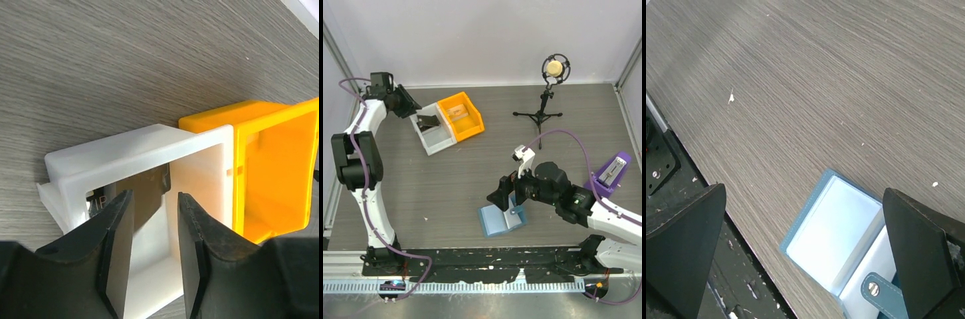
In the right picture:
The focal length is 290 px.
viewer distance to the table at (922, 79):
291 mm
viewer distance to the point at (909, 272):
111 mm
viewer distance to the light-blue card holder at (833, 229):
281 mm
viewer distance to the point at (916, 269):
104 mm
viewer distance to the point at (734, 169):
365 mm
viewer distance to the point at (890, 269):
251 mm
